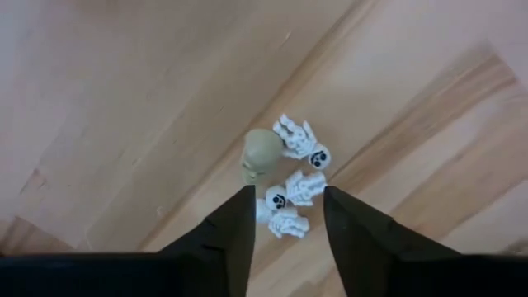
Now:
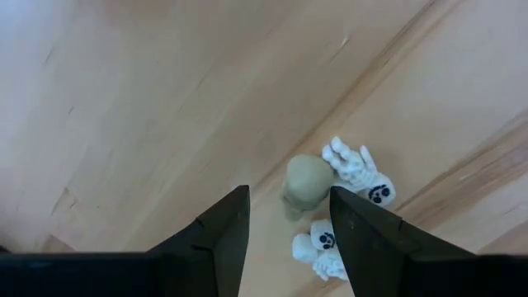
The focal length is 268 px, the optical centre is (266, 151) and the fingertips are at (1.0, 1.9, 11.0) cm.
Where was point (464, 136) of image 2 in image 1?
[381, 112]
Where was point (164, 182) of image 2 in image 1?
[136, 158]
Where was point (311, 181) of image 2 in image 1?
[265, 151]
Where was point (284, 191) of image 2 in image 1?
[243, 159]
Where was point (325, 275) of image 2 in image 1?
[279, 232]
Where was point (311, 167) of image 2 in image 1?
[264, 139]
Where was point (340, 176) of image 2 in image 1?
[287, 145]
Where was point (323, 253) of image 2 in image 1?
[277, 213]
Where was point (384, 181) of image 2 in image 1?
[322, 149]
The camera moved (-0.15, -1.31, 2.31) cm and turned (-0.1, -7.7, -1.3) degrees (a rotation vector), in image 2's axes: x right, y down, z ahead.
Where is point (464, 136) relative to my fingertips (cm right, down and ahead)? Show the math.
In image 1: (381, 112)
Lens distortion: small
With the camera's turn undone = (381, 112) rotated by (0.1, 7.7, 1.3) degrees = (428, 112)
Parallax in x = 428 - 464 = -36 px
Pixels from centre = 428 - 266 = 162 px
Depth = (focal length × move right - pixels from centre × move ahead) / parallax = (268 × (-0.15) - 162 × 2.31) / (-36) = (-40.2 - 374.22) / (-36) = -414.42 / (-36) = 11.5 cm
Right of the camera = (x - centre x) × depth / focal length = (464 - 266) × 11.5 / 268 = 8.5 cm
Down from the camera = (y - centre y) × depth / focal length = (136 - 151) × 11.5 / 268 = -0.6 cm
Offset = (right, down, depth) - fingertips = (8.5, -0.6, 11.5) - (1.0, 1.9, 11.0) = (7.5, -2.5, 0.5) cm
Between the fingers? no
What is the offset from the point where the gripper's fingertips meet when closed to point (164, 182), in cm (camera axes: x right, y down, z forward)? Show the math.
In image 1: (136, 158)
Lens distortion: small
With the camera's turn undone = (136, 158) rotated by (0.1, 7.7, 1.3) degrees = (178, 155)
Parallax in y = 155 - 182 = -27 px
Pixels from centre = 155 - 151 = 4 px
Depth = (focal length × move down - pixels from centre × move ahead) / parallax = (268 × (-1.31) - 4 × 2.31) / (-27) = (-351.08 - 9.24) / (-27) = -360.32 / (-27) = 13.3 cm
Right of the camera = (x - centre x) × depth / focal length = (164 - 266) × 13.3 / 268 = -5.1 cm
Down from the camera = (y - centre y) × depth / focal length = (182 - 151) × 13.3 / 268 = 1.5 cm
Offset = (right, down, depth) - fingertips = (-5.1, 1.5, 13.3) - (1.0, 1.9, 11.0) = (-6.1, -0.4, 2.3) cm
Between the fingers? no
